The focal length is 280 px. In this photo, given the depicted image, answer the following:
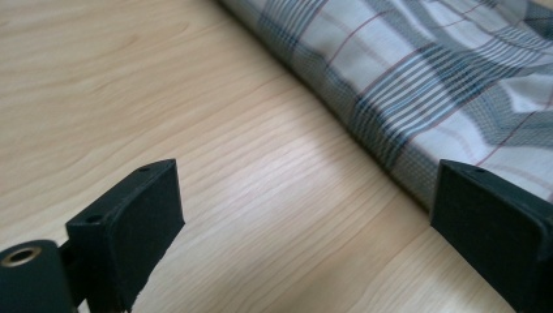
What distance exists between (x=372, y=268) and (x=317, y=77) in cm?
11.9

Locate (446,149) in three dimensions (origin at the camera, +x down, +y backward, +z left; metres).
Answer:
(-0.004, -0.151, -0.091)

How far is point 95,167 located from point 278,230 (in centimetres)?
10.4

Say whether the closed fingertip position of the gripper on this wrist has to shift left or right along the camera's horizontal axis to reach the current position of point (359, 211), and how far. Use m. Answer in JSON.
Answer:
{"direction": "right", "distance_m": 0.033}

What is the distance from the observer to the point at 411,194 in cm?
15.9

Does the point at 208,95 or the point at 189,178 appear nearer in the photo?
the point at 189,178

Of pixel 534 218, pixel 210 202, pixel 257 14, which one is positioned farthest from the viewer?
pixel 257 14

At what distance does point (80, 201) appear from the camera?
0.140 m

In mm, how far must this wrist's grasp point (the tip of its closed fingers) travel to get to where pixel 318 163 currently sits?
50

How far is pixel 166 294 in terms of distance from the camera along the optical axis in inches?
4.56

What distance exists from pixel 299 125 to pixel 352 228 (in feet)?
0.231

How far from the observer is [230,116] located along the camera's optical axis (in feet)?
0.594

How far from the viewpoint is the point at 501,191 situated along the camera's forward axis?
71 mm

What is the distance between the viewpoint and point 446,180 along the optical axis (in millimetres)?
87

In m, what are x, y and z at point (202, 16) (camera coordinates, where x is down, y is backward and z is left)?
(-0.122, -0.245, 0.064)

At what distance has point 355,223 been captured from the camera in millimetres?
142

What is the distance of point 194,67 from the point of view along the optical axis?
0.206 meters

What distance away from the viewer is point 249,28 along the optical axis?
237mm

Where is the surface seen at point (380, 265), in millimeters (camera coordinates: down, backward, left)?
(51, -132, -49)

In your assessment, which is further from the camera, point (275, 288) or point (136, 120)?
point (136, 120)

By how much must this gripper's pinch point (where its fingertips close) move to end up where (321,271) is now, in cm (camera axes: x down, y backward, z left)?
(4.5, -1.5, -1.1)

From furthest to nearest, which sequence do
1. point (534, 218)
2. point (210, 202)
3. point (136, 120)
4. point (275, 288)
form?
1. point (136, 120)
2. point (210, 202)
3. point (275, 288)
4. point (534, 218)

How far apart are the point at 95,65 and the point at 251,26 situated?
4.61 inches

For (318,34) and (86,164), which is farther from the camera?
(318,34)

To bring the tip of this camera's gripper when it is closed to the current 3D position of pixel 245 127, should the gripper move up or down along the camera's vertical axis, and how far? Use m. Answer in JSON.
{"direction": "up", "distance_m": 0.026}

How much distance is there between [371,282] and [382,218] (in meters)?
0.032

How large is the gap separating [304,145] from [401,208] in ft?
0.206
